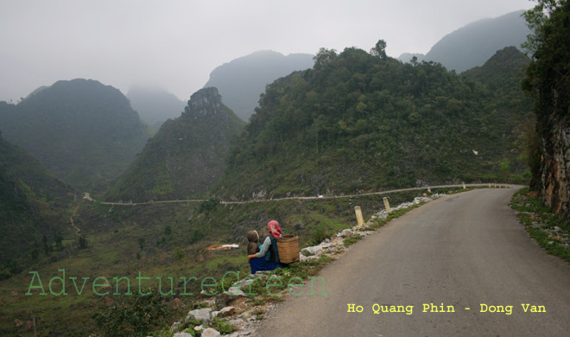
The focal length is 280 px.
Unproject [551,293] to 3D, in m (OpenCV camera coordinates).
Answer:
(4.30, 2.01, 4.58)

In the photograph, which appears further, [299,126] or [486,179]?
[299,126]

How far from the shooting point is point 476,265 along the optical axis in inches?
245

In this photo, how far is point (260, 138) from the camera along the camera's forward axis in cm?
6500

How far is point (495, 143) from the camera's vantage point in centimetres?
3838

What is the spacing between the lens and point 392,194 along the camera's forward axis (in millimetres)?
34312

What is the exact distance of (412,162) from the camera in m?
38.7

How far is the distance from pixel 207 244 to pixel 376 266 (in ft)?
102

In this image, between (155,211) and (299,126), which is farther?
(155,211)

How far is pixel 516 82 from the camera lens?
1956 inches

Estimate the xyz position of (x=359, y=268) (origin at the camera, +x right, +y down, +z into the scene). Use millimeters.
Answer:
(1813, 2420, 6891)

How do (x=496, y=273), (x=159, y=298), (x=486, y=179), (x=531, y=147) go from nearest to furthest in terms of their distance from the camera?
(x=496, y=273), (x=159, y=298), (x=531, y=147), (x=486, y=179)

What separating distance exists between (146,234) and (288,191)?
107 ft

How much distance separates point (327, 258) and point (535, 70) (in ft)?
38.6

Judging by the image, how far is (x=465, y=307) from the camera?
4289mm

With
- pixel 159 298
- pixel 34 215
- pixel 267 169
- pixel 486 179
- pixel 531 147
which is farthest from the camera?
pixel 34 215

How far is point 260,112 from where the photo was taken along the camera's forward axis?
3054 inches

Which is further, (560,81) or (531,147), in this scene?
(531,147)

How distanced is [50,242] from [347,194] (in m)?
61.2

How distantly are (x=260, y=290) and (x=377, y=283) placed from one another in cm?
236

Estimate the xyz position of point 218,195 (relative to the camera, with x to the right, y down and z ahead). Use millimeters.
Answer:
(-14870, 6044, 63094)

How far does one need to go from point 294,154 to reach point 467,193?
32.8m

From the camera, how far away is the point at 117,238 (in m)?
57.5
